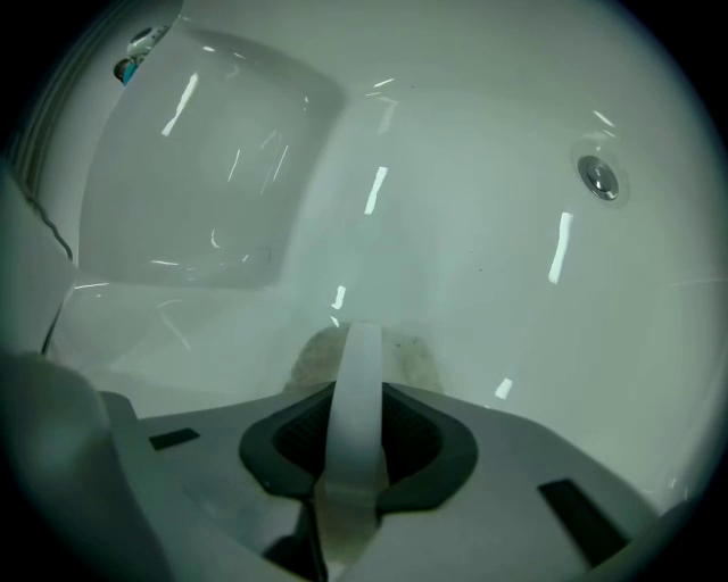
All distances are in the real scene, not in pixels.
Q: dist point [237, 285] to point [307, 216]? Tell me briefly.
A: Best guess: 19.7 cm.
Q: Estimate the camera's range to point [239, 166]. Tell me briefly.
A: Approximately 24.8 cm.
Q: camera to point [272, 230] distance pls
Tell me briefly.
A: It's roughly 29.4 cm from the lens.
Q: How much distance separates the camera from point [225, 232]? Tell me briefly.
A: 27.4 cm from the camera.
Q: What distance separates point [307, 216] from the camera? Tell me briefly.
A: Approximately 26.3 cm.
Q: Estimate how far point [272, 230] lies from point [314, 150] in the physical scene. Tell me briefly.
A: Around 17.1 cm.
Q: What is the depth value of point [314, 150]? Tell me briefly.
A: 25.3 cm or so.
